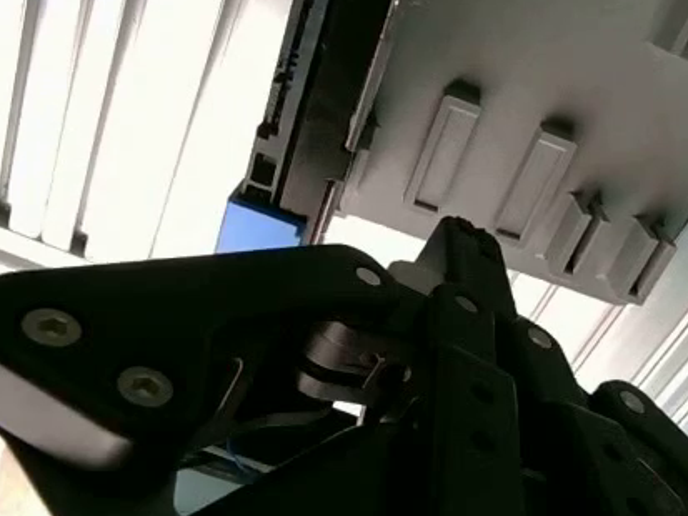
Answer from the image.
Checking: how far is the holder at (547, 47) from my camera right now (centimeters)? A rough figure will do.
29 cm
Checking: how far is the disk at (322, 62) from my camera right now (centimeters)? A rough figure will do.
16 cm
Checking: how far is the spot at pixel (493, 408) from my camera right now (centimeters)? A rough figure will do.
9 cm
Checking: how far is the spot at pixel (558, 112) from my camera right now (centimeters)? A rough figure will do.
30 cm
